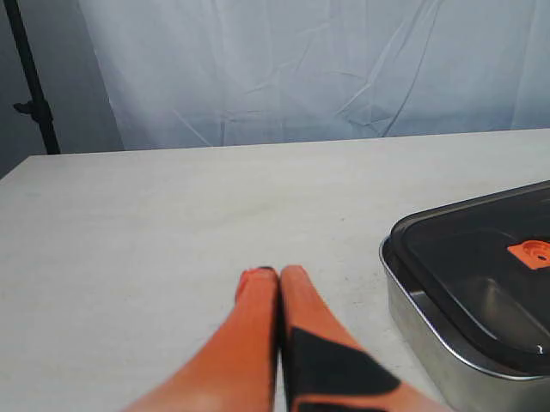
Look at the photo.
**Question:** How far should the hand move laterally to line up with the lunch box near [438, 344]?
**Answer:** Right 10.1 cm.

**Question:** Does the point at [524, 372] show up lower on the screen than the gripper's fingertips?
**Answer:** Yes.

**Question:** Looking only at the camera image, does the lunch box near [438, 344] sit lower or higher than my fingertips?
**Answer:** Lower.

